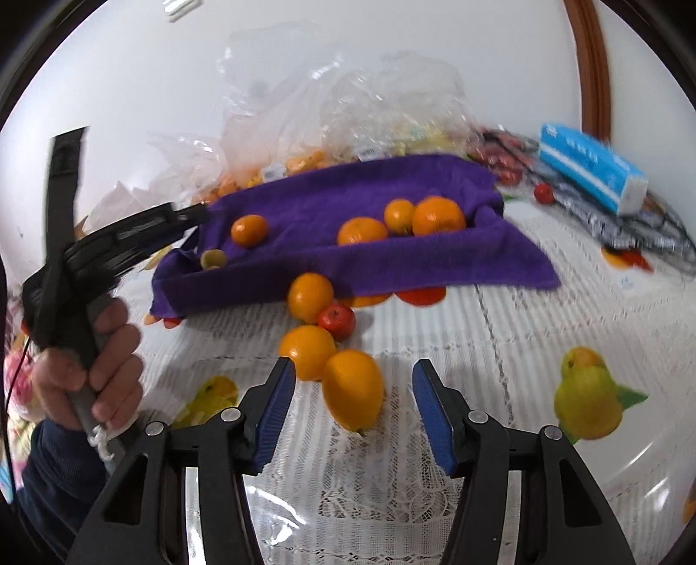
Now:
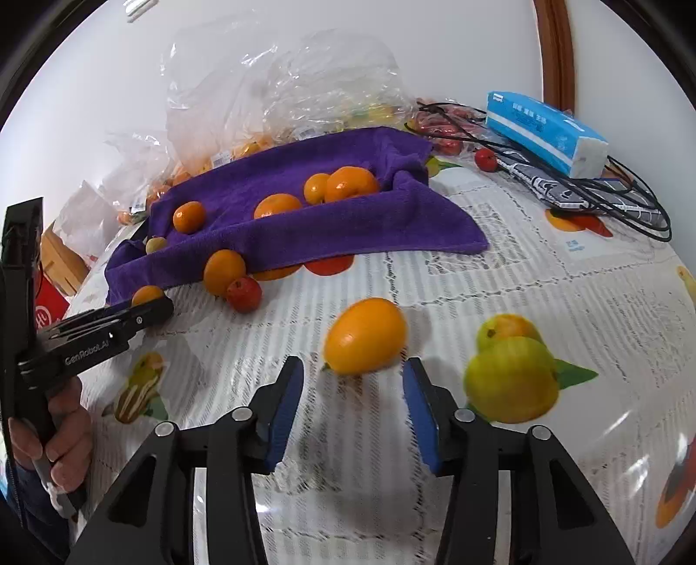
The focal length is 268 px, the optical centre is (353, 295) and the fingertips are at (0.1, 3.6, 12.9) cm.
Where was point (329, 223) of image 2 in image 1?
[423, 254]
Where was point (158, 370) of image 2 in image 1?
[231, 399]
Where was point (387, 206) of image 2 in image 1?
[483, 243]
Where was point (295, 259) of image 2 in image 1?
[386, 288]
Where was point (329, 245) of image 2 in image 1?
[421, 276]
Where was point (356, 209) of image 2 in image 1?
[455, 244]
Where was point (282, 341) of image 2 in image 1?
[385, 372]
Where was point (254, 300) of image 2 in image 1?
[349, 329]
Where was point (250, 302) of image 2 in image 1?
[346, 331]
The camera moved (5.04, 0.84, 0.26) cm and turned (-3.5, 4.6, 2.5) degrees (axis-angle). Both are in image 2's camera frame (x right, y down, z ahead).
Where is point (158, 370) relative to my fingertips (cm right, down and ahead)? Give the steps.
In image 1: (231, 399)
Lens distortion: too large to triangulate
Estimated depth: about 15.1 cm
Right of the camera: about -14.1 cm
Down from the camera: about 5.4 cm
From the fingertips = (right, down, depth) - fingertips = (-14.1, 5.4, 15.1) - (0.1, 3.6, 12.9) = (-14.2, 1.8, 2.2) cm
Is that point where the fingertips would close? no
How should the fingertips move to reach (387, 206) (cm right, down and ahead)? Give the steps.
In image 1: (483, 243)
Lens distortion: too large to triangulate
Estimated depth: about 16.5 cm
Right of the camera: about 2.2 cm
Down from the camera: about -5.8 cm
From the fingertips = (right, down, depth) - fingertips = (2.2, -5.8, 16.5) - (0.1, 3.6, 12.9) = (2.1, -9.4, 3.6) cm
Is that point where the fingertips would close? no
